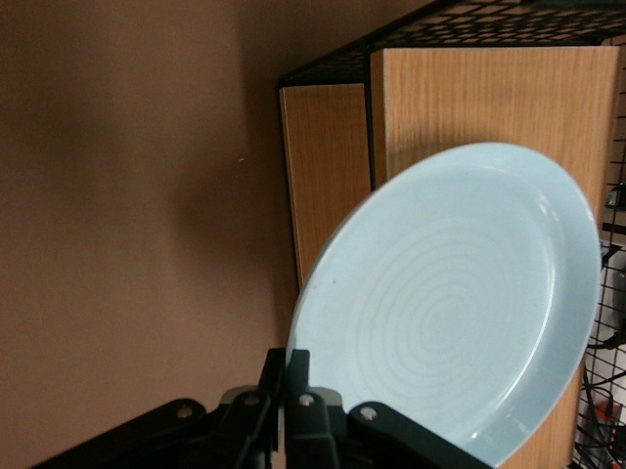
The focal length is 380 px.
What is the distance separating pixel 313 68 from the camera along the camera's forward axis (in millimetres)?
239

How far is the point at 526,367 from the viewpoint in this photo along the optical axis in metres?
0.223

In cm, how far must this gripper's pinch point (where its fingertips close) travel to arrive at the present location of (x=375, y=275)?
5.6

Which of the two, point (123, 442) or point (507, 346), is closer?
point (123, 442)

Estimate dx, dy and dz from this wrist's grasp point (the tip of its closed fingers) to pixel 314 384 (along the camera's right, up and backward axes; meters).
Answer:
(0.010, -0.005, -0.001)

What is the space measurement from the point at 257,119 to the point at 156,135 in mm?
77

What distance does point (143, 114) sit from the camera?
0.268 meters

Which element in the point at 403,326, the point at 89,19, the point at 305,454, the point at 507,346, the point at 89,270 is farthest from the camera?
the point at 89,270

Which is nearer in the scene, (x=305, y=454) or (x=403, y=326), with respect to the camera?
(x=305, y=454)

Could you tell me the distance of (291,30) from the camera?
0.292 meters

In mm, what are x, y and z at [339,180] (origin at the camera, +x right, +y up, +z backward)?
(20, 46, -313)

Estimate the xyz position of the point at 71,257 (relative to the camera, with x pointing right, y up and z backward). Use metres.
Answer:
(-0.175, -0.015, -0.270)

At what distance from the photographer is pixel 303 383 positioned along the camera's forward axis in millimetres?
129

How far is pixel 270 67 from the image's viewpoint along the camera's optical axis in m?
0.293

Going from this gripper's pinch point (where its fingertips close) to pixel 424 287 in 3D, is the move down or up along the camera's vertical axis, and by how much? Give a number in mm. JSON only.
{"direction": "up", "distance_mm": 35}

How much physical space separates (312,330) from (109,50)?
0.768 ft

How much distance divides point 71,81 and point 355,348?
248 mm

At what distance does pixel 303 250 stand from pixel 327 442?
0.237 m

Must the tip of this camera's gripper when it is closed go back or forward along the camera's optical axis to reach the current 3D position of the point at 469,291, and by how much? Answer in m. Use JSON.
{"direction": "forward", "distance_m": 0.029}

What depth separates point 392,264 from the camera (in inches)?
6.60

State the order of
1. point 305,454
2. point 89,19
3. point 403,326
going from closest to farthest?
point 305,454 < point 403,326 < point 89,19

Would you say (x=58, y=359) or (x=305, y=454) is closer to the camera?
(x=305, y=454)

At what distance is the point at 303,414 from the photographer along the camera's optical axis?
0.110 m

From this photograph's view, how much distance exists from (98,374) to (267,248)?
0.165 m

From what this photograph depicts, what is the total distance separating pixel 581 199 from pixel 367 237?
0.113 meters

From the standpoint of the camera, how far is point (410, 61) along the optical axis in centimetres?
16.2

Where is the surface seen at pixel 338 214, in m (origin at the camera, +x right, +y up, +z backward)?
(0.020, 0.018, -0.322)
